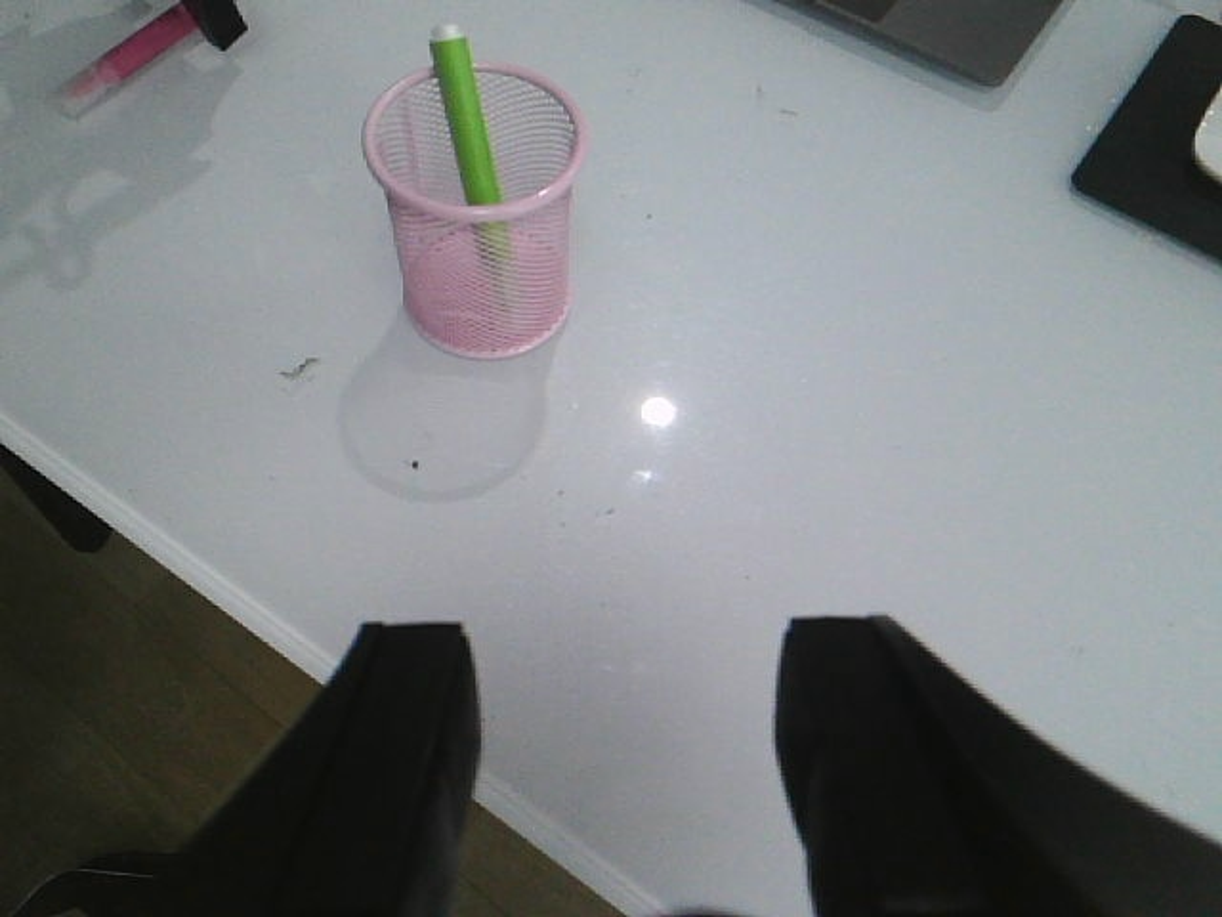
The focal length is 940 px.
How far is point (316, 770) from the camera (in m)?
0.09
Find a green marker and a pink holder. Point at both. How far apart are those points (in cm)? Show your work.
Green marker: pixel (447, 42), depth ≈ 37.6 cm
Pink holder: pixel (485, 268), depth ≈ 38.7 cm
Gap across the image ≈ 8.8 cm
Depth gap = 38.7 - 37.6 = 1.1 cm
Total distance = sqrt(gap across the image^2 + depth gap^2) = sqrt(8.8^2 + 1.1^2) = 8.9 cm
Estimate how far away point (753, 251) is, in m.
0.49
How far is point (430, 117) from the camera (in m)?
0.41
